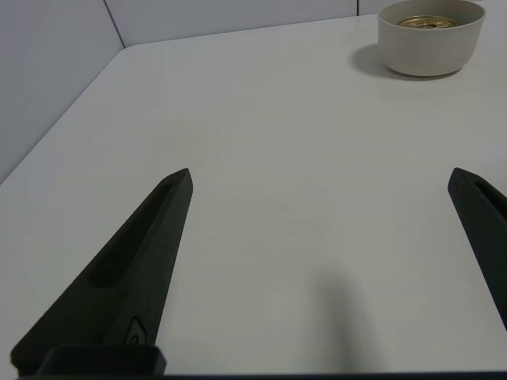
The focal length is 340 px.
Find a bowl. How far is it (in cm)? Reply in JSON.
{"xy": [431, 50], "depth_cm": 35.3}
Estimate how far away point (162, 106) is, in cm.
40.7
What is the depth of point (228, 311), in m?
0.20
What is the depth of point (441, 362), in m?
0.17
